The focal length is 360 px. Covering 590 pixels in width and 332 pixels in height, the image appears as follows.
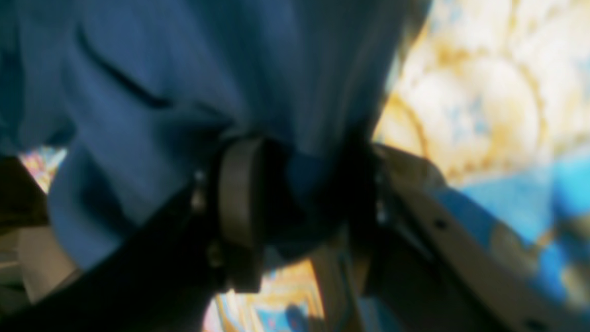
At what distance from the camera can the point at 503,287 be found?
60 mm

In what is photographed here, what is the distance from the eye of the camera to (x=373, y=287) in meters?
0.090

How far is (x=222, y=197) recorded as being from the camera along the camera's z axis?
8.4 centimetres

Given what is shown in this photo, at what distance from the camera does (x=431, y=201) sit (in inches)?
3.32

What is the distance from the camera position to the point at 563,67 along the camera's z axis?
0.080m

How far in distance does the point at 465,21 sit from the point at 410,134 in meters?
0.030

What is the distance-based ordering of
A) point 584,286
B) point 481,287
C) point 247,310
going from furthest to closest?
point 247,310 → point 584,286 → point 481,287

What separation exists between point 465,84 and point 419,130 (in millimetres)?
16

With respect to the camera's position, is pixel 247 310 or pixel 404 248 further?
pixel 247 310

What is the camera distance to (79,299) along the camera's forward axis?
5.8 centimetres

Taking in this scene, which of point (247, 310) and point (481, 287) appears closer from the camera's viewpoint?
point (481, 287)

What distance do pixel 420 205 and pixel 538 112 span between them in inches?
1.37

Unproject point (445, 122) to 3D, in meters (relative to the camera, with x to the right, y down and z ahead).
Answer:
(0.040, -0.011, 0.096)

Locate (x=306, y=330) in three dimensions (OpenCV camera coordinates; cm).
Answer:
(0.4, 6.4, 13.8)

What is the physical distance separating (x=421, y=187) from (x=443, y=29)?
0.042m

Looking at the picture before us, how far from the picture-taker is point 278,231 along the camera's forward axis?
0.100m

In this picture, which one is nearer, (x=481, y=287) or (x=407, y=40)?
(x=481, y=287)

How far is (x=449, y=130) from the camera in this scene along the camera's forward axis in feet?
0.315

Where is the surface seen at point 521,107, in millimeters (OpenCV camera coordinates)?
(53, -14, 85)

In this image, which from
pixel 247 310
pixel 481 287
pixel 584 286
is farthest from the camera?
pixel 247 310

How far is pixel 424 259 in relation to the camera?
7.0 centimetres
